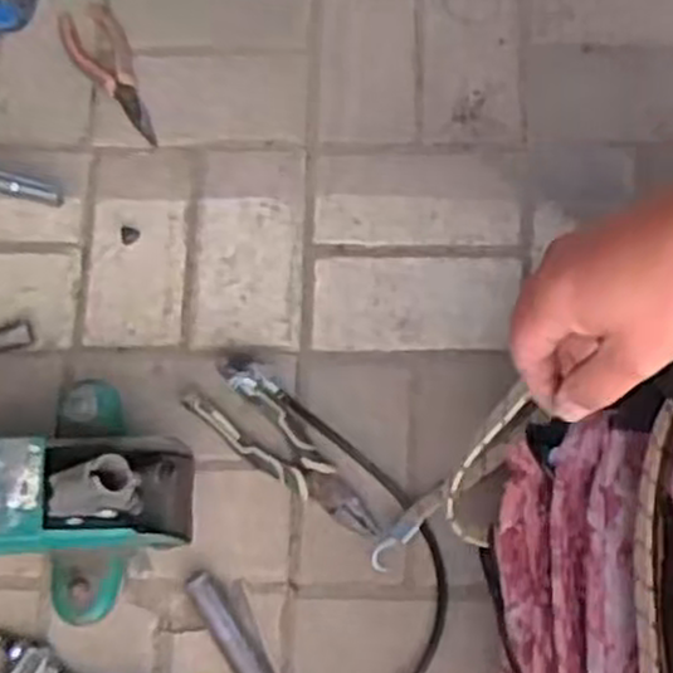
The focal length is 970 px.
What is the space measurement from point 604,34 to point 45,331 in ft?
1.862

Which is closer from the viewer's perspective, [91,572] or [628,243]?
[628,243]

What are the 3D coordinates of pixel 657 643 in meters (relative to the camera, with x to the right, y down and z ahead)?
(0.194, 0.186, 0.561)

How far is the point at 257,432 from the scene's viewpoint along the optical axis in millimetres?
808

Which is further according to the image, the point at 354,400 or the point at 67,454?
the point at 354,400

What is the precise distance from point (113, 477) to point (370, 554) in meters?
0.223

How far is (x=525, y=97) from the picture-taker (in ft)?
2.949

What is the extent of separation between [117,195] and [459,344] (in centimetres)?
33.4

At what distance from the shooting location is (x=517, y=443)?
69.4 centimetres

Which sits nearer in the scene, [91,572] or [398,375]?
[91,572]

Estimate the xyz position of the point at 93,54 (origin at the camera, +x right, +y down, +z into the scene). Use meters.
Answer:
(-0.217, -0.252, 0.937)

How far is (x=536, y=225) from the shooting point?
2.812ft

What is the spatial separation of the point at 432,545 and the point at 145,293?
336 millimetres

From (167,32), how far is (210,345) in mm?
306

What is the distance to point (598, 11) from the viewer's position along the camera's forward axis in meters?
0.916

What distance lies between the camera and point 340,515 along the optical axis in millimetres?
785

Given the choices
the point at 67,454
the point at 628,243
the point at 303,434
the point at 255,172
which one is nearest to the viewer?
the point at 628,243

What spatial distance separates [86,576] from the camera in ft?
2.445

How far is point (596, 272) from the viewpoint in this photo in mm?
399

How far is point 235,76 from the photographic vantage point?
0.929m

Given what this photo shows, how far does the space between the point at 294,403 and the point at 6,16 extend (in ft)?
1.425

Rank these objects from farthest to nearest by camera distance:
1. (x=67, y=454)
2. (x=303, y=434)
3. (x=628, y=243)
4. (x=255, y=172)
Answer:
1. (x=255, y=172)
2. (x=303, y=434)
3. (x=67, y=454)
4. (x=628, y=243)

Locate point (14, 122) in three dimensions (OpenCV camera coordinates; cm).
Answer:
(-28.9, -19.0, 93.6)
